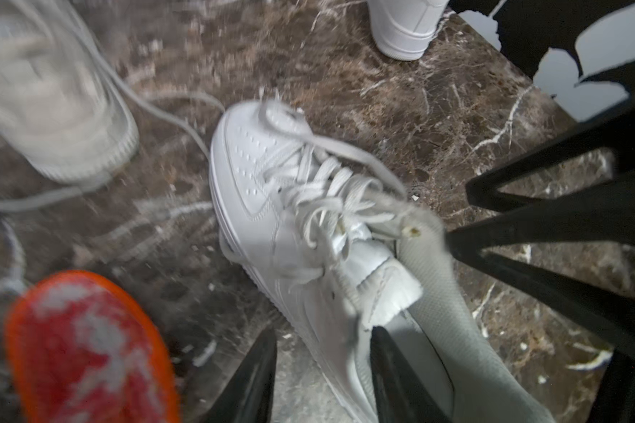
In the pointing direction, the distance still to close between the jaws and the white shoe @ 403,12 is 11.7 inches.
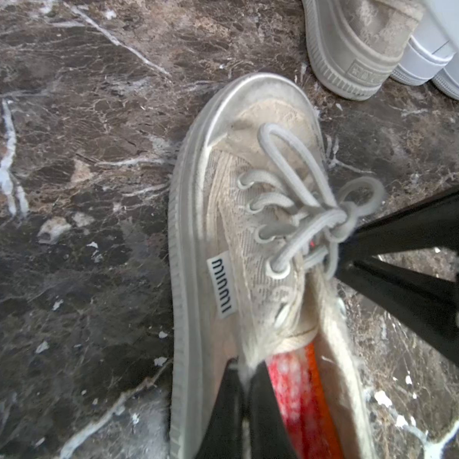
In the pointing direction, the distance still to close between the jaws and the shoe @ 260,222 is 1.3 inches.
